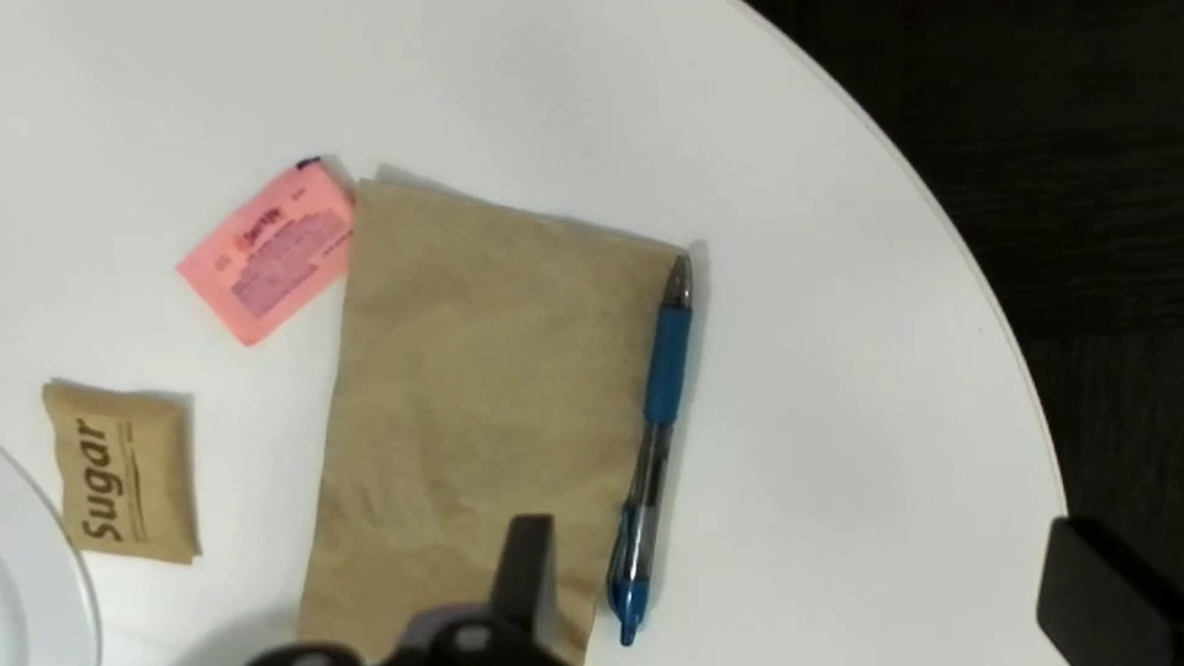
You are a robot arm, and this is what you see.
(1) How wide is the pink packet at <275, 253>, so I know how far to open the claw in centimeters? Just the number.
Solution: 3
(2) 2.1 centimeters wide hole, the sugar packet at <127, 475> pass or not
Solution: No.
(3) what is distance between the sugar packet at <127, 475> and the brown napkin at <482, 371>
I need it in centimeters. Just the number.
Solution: 13
